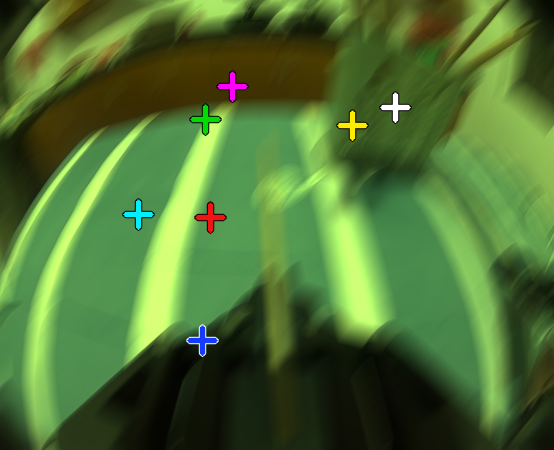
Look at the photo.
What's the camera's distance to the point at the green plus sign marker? 0.266 metres.
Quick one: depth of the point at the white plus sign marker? 0.147 metres.
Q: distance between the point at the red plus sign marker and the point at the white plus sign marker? 0.186 metres.
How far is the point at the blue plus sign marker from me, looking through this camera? 0.065 metres.
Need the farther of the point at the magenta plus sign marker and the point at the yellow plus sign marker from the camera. The point at the magenta plus sign marker.
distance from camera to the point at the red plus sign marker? 0.161 metres.
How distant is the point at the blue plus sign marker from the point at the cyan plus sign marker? 0.143 metres.
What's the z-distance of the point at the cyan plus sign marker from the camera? 0.160 metres.
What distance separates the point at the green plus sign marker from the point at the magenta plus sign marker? 1.084 metres.
